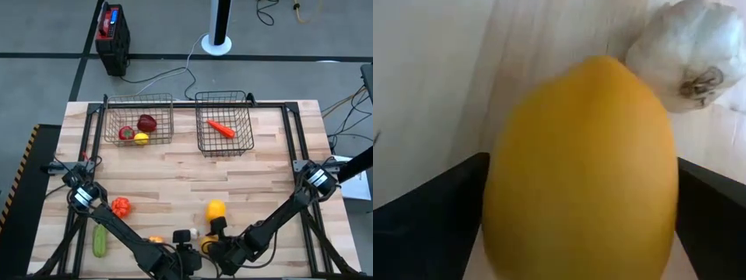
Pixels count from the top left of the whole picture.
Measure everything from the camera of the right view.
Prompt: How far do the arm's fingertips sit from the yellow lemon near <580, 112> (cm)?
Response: I estimate 3.8 centimetres.

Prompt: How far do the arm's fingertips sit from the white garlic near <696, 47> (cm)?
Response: I estimate 5.9 centimetres.

